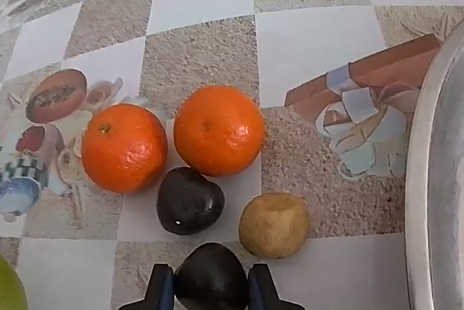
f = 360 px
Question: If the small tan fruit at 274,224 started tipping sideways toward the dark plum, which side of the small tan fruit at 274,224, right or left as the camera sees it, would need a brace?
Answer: left

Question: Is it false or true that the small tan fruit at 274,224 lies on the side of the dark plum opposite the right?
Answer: false

